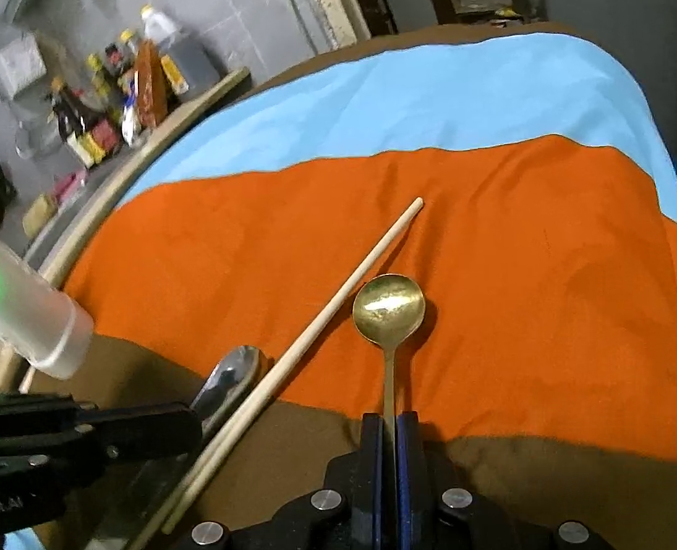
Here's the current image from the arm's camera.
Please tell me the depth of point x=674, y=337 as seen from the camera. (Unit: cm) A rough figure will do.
10

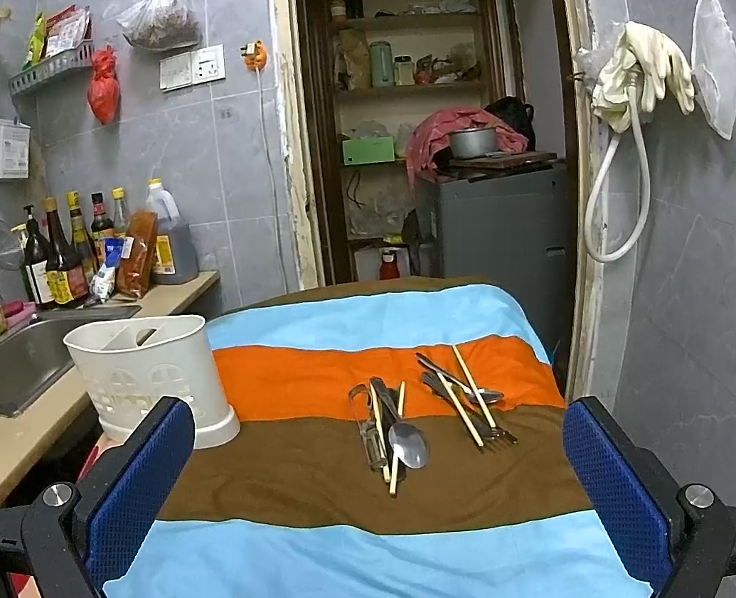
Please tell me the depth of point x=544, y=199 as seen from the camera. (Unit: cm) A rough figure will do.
133

